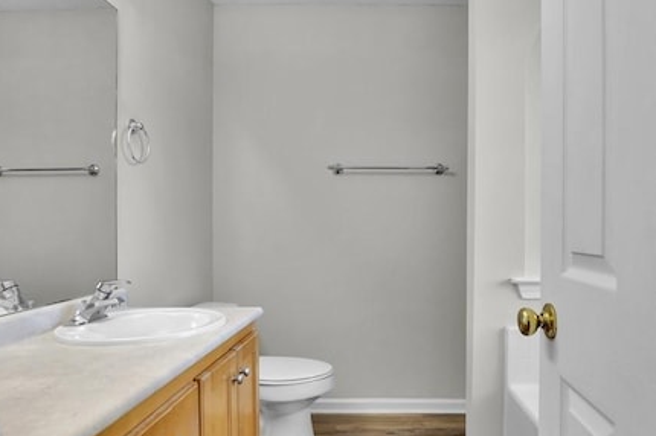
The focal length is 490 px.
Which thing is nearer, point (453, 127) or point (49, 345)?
point (49, 345)

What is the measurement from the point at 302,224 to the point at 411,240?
0.67 meters

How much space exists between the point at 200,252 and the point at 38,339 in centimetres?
142

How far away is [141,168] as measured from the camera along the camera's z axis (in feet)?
7.17

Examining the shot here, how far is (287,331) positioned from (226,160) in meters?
1.11

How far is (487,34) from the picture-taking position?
1855 millimetres

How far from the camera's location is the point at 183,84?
2675 mm

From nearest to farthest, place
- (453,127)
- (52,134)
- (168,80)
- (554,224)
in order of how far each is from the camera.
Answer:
(554,224) → (52,134) → (168,80) → (453,127)

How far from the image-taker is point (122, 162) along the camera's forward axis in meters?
2.02

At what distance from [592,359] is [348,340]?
7.98ft

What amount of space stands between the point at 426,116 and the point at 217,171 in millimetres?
1316

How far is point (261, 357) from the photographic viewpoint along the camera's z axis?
279 centimetres

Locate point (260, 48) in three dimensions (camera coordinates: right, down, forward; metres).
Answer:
(-0.40, -1.03, 3.09)

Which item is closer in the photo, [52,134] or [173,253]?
[52,134]

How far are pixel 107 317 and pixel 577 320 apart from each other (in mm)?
1496

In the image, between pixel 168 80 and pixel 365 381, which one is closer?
pixel 168 80

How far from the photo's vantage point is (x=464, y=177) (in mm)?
2951

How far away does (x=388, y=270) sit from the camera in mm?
2993

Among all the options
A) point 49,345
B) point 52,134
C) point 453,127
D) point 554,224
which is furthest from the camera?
point 453,127

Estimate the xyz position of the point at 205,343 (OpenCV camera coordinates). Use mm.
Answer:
(-314, 329, 1307)

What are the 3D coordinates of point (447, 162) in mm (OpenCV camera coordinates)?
(736, -336, 2958)

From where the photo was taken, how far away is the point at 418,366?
295 centimetres

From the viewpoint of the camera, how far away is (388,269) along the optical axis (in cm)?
299
